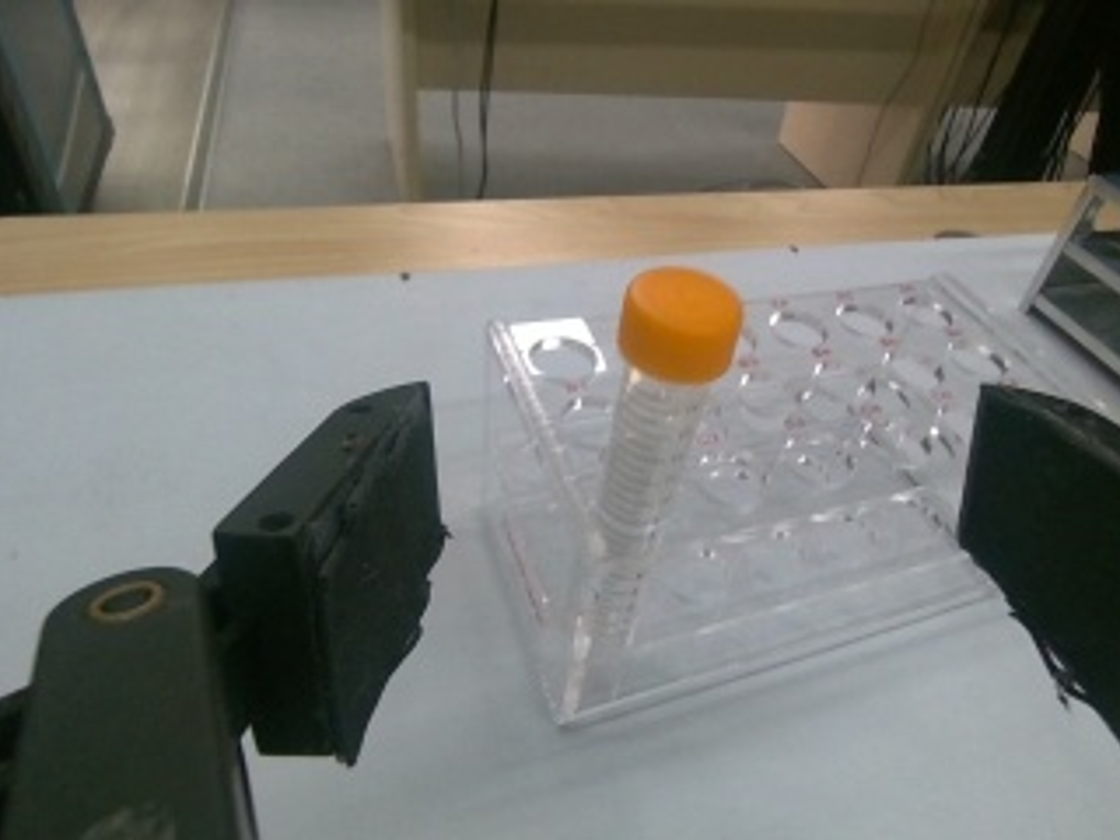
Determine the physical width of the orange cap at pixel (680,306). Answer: 19 mm
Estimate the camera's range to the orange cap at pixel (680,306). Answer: 128 mm
